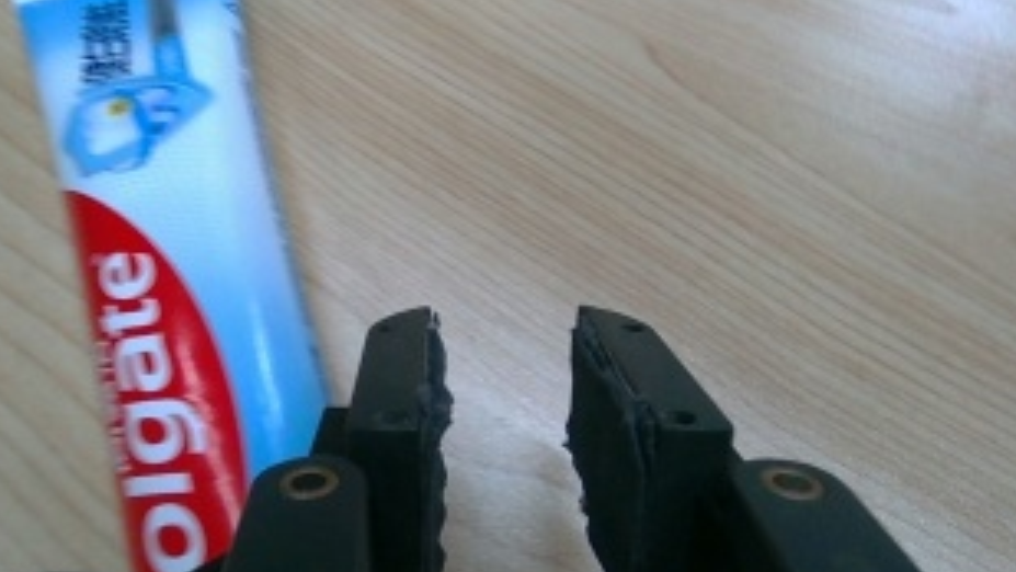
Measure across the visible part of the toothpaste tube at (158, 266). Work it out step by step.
True span ≈ 3.7 cm
Edges: (83, 282), (283, 240)
Span in the image = √((283 − 83)² + (282 − 240)²) = 204 px
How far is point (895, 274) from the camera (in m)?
0.148
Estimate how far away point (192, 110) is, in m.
0.147
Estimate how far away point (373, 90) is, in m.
0.178
